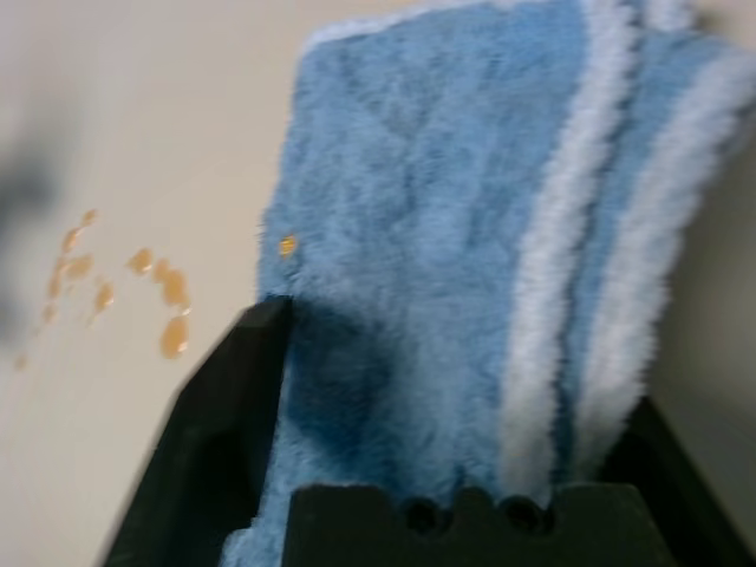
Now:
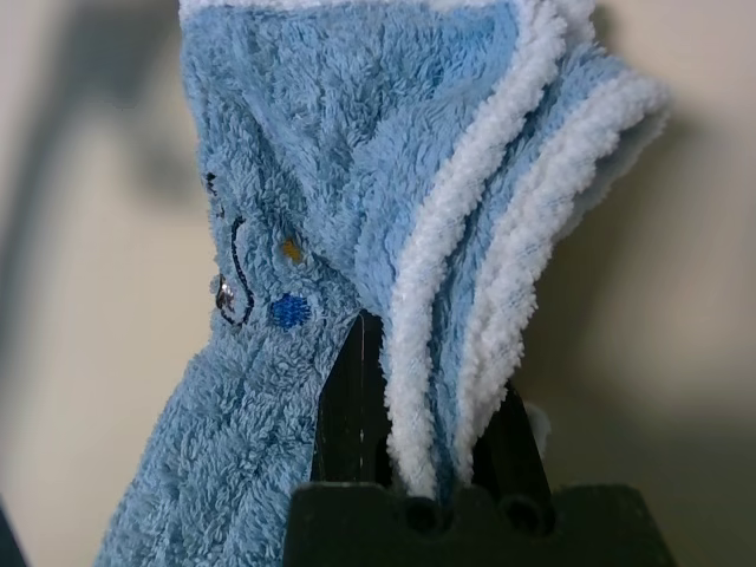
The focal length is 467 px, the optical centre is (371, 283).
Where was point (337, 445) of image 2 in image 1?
on the gripper
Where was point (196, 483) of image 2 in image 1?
out of view
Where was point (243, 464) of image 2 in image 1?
out of view
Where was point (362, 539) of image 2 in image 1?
on the gripper
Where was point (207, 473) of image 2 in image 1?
out of view
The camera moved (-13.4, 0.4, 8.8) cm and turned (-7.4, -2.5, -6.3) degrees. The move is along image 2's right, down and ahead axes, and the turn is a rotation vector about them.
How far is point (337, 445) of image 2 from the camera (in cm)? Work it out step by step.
Same point in image 1: it moves with the camera, so can't triangulate
Estimated depth ≈ 7.8 cm
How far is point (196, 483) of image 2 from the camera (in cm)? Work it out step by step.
Same point in image 1: out of view, so can't triangulate
Estimated depth ≈ 11.0 cm
